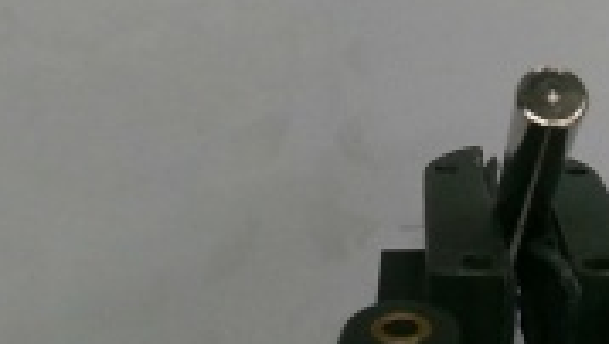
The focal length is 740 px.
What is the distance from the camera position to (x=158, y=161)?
0.550ft

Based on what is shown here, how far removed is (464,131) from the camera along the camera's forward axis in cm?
15.9

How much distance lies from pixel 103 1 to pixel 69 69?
0.070 feet

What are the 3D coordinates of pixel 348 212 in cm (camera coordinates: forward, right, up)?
(15.4, 1.0, -0.8)

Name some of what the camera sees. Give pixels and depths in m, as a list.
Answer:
- small metal cylinder (549, 124): 0.076 m

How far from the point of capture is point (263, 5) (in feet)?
0.61

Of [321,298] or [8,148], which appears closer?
[321,298]

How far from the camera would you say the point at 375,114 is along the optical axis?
6.49 inches

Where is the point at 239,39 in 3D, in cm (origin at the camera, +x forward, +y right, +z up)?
(18.2, -1.5, 3.2)

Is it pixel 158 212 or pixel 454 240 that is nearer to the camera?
pixel 454 240

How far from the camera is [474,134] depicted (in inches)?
6.24

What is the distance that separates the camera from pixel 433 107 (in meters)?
0.16

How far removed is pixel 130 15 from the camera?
0.626 ft

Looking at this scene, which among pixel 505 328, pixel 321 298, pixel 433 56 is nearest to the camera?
pixel 505 328

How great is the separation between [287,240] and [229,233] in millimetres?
12

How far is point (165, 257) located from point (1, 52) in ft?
0.24

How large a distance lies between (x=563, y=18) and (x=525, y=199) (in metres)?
0.10

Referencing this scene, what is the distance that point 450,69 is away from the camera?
168mm
